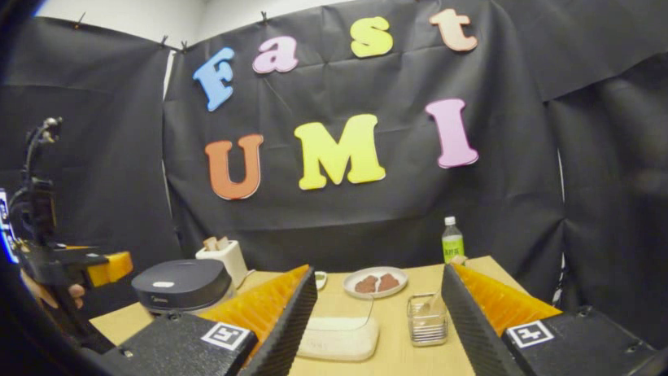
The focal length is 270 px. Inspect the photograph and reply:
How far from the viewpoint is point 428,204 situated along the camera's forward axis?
93.4 centimetres

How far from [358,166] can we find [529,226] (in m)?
0.76

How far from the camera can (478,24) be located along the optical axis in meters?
0.85

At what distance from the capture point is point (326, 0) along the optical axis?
104.9 cm

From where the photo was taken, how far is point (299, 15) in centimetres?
105.7

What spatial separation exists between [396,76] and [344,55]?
26.2 centimetres

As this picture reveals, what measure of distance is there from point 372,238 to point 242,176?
0.62m

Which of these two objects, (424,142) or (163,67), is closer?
(424,142)

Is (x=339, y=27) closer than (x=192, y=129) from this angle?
Yes

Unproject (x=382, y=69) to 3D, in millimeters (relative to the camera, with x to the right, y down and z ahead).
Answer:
(190, -566, 990)

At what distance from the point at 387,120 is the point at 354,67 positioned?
318mm

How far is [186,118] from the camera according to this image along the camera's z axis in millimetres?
1169

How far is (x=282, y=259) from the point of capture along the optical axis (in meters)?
1.06

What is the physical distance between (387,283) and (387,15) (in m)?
1.27

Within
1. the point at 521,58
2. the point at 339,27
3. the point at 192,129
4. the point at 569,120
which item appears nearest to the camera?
the point at 569,120

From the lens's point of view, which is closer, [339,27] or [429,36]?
[429,36]

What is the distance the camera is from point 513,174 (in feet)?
2.79

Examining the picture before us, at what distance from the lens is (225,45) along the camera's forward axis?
113.8cm

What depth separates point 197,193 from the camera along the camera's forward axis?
3.758ft

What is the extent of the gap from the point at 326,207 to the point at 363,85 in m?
0.59

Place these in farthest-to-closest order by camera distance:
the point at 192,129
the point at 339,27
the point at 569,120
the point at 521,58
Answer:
the point at 192,129 → the point at 339,27 → the point at 521,58 → the point at 569,120

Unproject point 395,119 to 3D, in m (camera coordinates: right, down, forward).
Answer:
(0.242, -0.309, 0.986)

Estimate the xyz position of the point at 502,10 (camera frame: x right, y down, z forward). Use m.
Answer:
(0.793, -0.989, 0.796)
